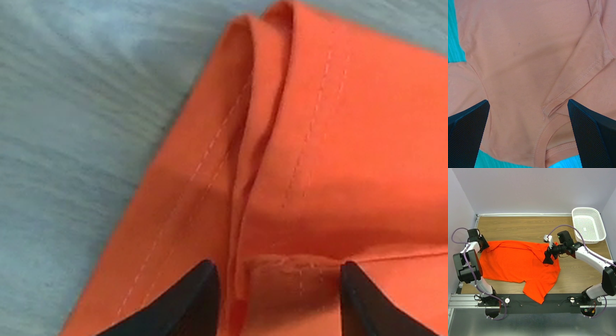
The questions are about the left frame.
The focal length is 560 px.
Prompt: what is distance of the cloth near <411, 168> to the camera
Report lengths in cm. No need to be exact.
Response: 17 cm

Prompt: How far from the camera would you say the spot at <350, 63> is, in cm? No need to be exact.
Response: 16 cm

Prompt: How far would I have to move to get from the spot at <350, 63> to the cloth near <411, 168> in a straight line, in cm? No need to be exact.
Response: 4 cm

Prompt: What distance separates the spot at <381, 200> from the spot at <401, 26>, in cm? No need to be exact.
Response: 5 cm

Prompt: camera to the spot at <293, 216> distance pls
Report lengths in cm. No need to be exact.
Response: 17 cm

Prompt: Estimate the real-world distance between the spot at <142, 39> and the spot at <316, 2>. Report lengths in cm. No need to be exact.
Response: 5 cm

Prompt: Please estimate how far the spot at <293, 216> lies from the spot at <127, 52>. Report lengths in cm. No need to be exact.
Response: 7 cm

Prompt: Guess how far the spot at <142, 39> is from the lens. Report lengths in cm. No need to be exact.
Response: 17 cm

